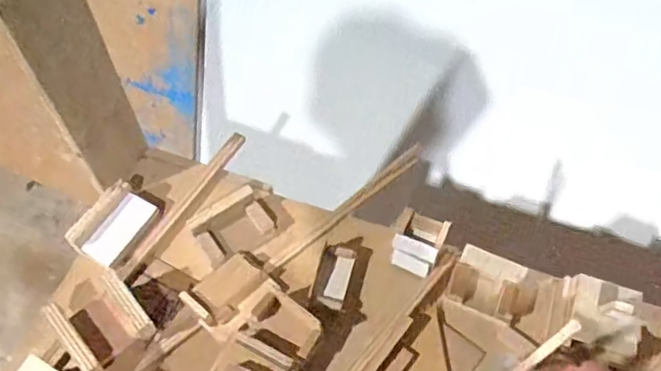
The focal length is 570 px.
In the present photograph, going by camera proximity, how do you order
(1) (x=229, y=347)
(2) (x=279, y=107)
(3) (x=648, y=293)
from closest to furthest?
1. (1) (x=229, y=347)
2. (3) (x=648, y=293)
3. (2) (x=279, y=107)

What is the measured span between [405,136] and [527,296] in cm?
60.9

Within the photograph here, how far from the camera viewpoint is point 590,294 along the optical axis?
63.6cm

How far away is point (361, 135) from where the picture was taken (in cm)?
131.2

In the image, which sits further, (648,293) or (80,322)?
(648,293)

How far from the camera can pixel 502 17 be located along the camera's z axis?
1.146 meters

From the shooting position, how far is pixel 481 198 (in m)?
1.231

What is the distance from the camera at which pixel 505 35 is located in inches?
45.08

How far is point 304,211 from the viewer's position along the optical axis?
0.766 m

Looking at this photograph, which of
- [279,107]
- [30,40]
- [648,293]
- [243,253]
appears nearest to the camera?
[30,40]

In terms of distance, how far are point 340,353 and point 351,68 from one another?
765mm

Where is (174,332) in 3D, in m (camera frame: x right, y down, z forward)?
(-0.185, 0.175, 0.684)

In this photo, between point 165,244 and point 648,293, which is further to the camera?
point 648,293

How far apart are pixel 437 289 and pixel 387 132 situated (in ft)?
2.136

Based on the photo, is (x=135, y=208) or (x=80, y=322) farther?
(x=135, y=208)

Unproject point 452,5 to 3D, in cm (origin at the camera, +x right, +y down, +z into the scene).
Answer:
(25.2, -37.1, 117.3)

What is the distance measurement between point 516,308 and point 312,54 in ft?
2.568

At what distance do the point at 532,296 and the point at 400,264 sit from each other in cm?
16.3

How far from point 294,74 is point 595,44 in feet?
2.059

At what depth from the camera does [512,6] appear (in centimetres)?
114.0

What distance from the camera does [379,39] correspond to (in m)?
1.244

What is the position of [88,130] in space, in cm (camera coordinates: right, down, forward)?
(-29.3, -6.7, 69.4)

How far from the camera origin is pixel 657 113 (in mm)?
1081
